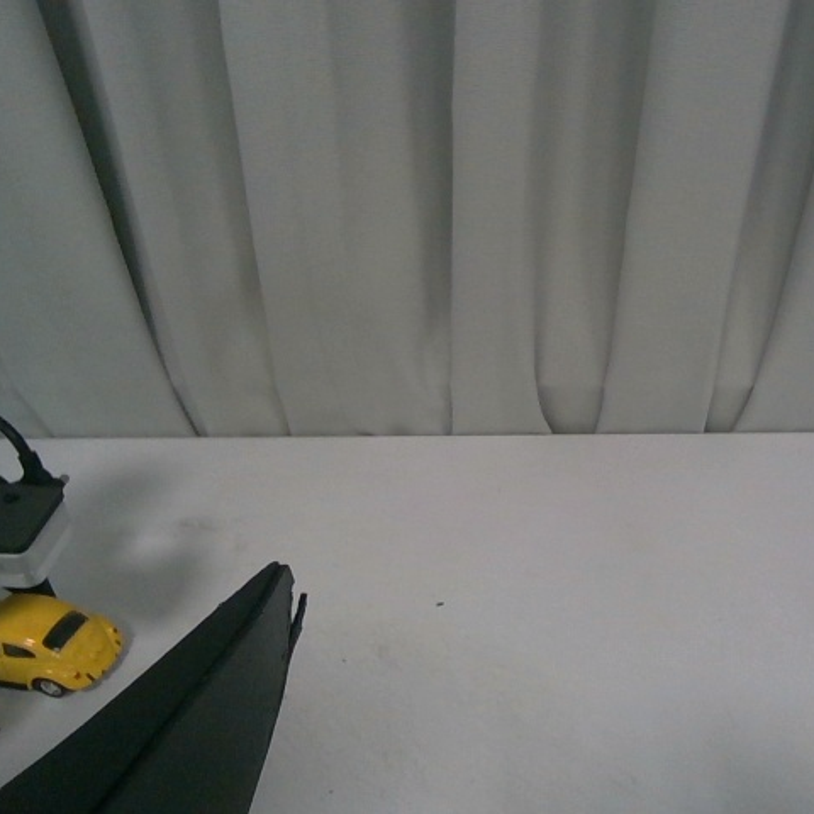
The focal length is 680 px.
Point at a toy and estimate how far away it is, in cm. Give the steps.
Pixel: (21, 640)
Opposite edges: (23, 688), (39, 596)
Size in pixels = sqrt((39 - 23)^2 + (688 - 596)^2) = 93 px
Physical size: about 5.0 cm
Distance = focal length * physical size / size in pixels = 680 * 5.0 / 93 = 36.6 cm
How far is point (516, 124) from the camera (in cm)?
42.9
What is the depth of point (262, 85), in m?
0.418
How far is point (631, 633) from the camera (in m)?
0.418
